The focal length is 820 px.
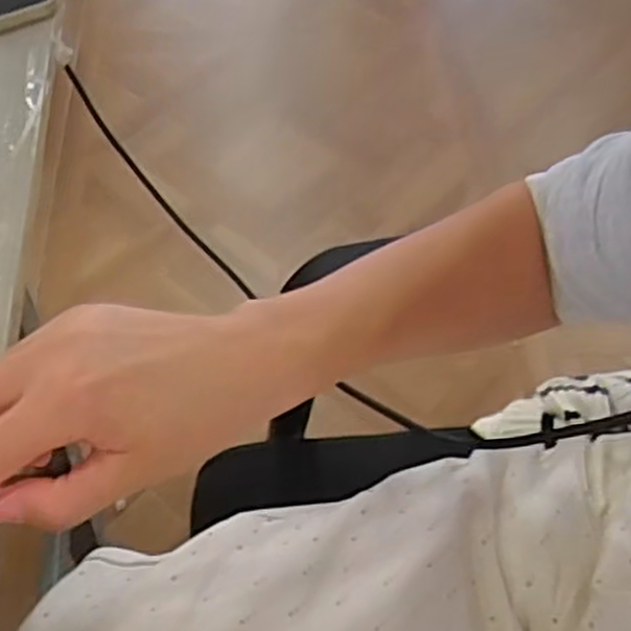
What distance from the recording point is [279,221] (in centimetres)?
151.9

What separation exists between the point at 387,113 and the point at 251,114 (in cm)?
27.6

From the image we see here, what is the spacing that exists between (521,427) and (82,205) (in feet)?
2.99

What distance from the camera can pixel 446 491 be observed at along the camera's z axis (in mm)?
460

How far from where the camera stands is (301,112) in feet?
5.48

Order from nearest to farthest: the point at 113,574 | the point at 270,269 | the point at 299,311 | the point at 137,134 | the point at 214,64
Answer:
the point at 299,311, the point at 113,574, the point at 270,269, the point at 137,134, the point at 214,64

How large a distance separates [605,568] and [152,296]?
93.5 cm

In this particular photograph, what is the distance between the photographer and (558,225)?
37.7 cm

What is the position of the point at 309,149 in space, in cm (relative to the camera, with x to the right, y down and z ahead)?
(-1.5, -32.7, 161.5)

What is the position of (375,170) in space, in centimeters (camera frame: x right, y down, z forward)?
(11.3, -28.4, 161.6)

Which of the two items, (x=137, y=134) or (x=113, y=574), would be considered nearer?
(x=113, y=574)

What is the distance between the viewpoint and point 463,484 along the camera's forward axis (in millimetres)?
448

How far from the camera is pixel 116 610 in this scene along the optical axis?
351 millimetres

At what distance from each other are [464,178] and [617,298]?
4.323ft

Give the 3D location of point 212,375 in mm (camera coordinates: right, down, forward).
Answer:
(-38, 22, 299)

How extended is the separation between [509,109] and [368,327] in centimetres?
148.9

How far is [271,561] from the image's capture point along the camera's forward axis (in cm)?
39.5

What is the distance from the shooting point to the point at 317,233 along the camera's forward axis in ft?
4.99

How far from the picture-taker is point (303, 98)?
5.510 feet

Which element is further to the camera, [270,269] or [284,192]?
[284,192]

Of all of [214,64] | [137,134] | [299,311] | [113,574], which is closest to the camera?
[299,311]

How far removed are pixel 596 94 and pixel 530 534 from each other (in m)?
1.58
